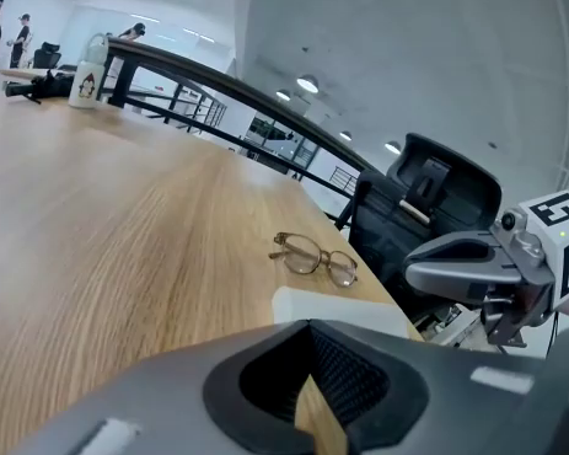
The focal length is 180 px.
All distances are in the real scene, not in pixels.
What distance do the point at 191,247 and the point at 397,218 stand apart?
1.681 feet

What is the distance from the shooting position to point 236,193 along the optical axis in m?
0.354

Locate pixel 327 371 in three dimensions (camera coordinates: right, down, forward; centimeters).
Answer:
(2.0, 7.3, 7.7)

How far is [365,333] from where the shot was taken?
0.079 m

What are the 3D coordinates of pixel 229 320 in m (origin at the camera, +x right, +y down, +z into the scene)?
(-0.045, 0.073, 0.136)

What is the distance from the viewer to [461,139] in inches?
123.22

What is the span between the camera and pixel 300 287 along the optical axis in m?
0.208

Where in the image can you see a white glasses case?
(338, 305)

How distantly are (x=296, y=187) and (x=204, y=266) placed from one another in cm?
54.7

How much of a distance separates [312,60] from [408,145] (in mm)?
5491

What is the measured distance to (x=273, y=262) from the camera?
226mm

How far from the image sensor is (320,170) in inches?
239.49

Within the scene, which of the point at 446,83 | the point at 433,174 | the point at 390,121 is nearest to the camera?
the point at 433,174

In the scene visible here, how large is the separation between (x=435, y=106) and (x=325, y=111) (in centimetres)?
357.6

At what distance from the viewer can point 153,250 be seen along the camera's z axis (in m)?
0.155

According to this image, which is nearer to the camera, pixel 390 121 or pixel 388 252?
pixel 388 252

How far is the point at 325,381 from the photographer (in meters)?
0.078

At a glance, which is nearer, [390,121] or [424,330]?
[424,330]
